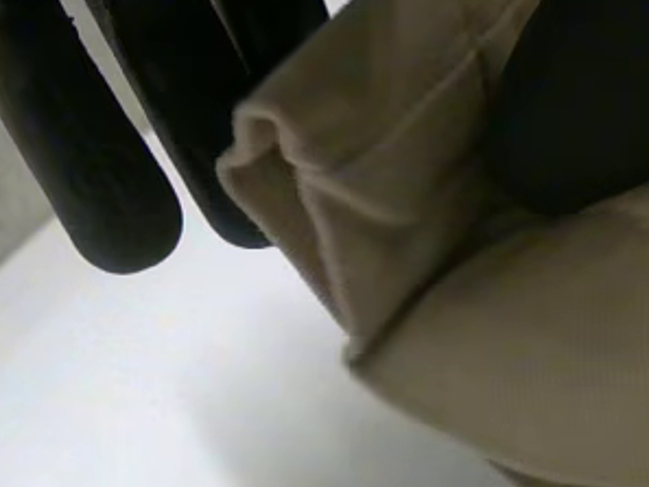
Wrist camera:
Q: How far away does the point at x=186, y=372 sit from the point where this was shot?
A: The point at x=186, y=372 lies at roughly 29.6 cm from the camera.
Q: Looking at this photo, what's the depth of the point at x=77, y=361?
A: The point at x=77, y=361 sits 35.9 cm from the camera.
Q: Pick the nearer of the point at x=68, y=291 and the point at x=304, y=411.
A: Between the point at x=304, y=411 and the point at x=68, y=291, the nearer to the camera turns out to be the point at x=304, y=411.
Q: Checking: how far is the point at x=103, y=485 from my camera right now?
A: The camera sees the point at x=103, y=485 at a depth of 27.2 cm.
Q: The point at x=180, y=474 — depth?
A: The point at x=180, y=474 lies at roughly 25.2 cm from the camera.
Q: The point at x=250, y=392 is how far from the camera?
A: In camera coordinates, the point at x=250, y=392 has a depth of 26.4 cm.
